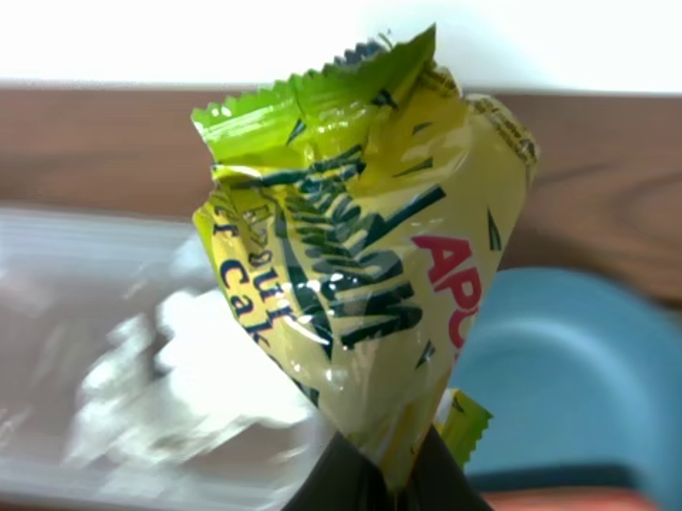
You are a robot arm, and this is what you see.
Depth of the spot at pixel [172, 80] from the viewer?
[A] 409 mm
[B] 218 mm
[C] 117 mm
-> A
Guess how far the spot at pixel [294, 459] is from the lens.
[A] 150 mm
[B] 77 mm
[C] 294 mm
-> C
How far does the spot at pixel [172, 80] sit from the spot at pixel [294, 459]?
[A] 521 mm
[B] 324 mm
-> B
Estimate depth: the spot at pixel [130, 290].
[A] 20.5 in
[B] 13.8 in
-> B
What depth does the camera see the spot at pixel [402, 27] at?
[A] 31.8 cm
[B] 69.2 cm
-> A
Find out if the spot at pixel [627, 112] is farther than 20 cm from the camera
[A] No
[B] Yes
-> B
